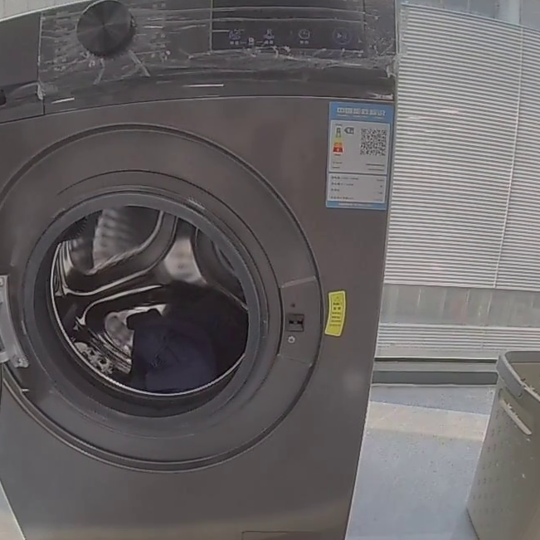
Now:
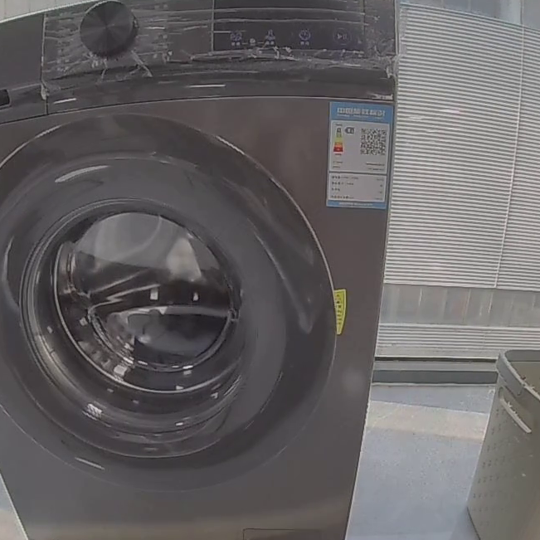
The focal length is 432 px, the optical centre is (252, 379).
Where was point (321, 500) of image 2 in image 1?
[320, 502]
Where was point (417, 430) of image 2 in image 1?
[416, 431]
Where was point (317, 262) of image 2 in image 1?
[311, 263]
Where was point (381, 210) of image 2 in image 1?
[381, 210]
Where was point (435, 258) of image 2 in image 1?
[434, 258]
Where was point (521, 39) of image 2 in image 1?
[520, 39]
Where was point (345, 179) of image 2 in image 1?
[344, 180]
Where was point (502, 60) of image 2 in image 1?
[501, 60]
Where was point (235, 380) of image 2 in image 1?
[234, 381]
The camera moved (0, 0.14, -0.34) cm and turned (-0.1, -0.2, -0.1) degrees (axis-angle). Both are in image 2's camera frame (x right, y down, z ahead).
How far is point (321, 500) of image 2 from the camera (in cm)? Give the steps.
Match in image 1: (320, 502)
Lens distortion: small
Without the rotation = (320, 502) rotated by (0.1, 0.2, 0.1) degrees = (321, 501)
Shift in y = 501 - 500 = 1 px, too small to triangulate
Estimated depth: about 63.7 cm
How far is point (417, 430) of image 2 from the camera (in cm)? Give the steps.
Match in image 1: (416, 431)
Lens distortion: too large to triangulate
Estimated depth: about 111.0 cm
